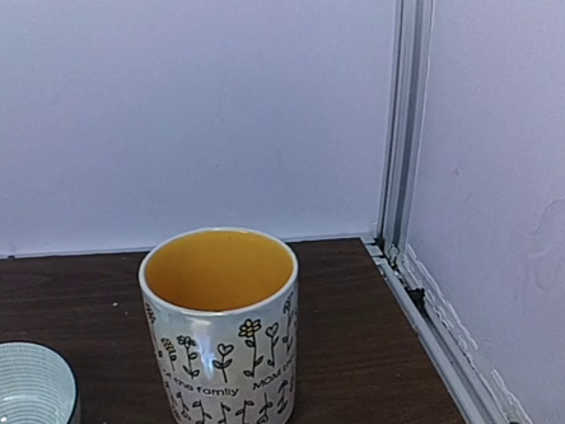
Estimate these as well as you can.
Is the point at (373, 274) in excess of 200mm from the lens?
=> yes
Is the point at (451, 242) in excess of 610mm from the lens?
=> no
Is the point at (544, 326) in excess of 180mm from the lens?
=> yes
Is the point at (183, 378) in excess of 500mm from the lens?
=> no
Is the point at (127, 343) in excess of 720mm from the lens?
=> no
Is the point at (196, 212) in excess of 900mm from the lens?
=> no
